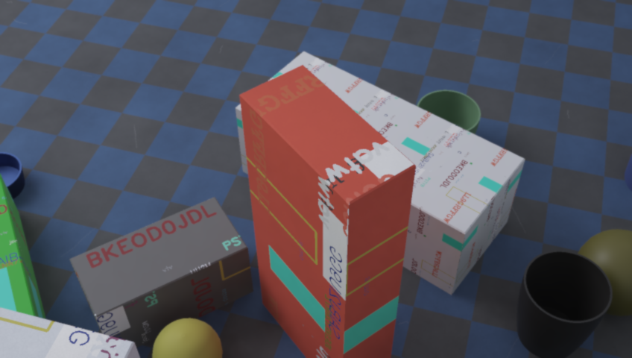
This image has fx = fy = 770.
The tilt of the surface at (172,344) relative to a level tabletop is 21 degrees.
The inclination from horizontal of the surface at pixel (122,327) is 90 degrees.
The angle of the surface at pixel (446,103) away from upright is 6 degrees.
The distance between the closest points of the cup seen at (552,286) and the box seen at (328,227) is 8 cm.
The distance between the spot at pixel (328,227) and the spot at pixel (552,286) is 21 cm.
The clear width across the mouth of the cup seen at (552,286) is 5 cm.
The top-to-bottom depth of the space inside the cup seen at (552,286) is 5 cm.
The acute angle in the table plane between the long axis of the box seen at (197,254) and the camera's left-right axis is 30 degrees.
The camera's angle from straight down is 42 degrees.
